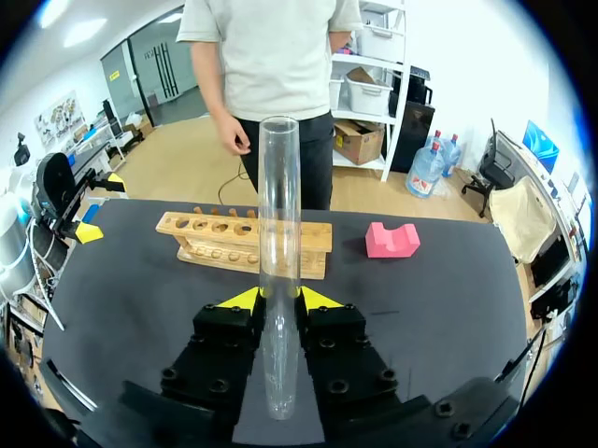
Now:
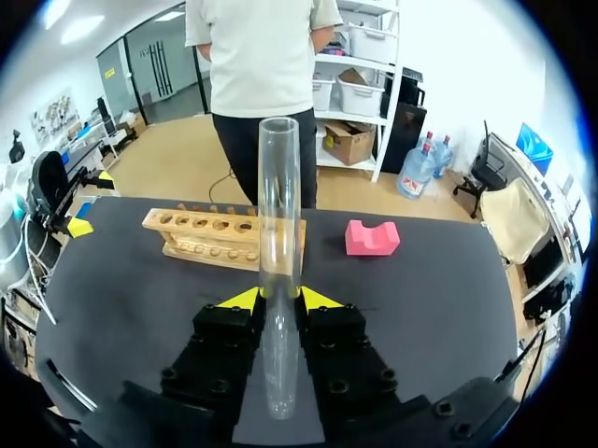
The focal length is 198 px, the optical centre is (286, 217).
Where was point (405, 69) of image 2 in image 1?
[412, 68]
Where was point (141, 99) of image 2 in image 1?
[147, 101]
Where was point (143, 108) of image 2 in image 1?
[149, 110]
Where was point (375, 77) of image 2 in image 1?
[382, 75]
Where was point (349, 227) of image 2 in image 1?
[371, 229]
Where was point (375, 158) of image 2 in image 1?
[384, 157]
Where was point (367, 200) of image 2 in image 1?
[377, 200]
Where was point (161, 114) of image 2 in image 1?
[167, 115]
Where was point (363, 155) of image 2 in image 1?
[373, 154]
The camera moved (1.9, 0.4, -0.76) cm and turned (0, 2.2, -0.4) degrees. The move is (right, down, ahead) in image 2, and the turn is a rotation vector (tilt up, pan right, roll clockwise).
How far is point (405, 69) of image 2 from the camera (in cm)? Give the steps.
Same point in image 1: (412, 68)
Lens distortion: too large to triangulate
Depth by eye ≈ 107.5 cm
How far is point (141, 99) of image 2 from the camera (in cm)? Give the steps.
Same point in image 1: (147, 101)
Lens distortion: too large to triangulate
Depth by eye ≈ 259.9 cm
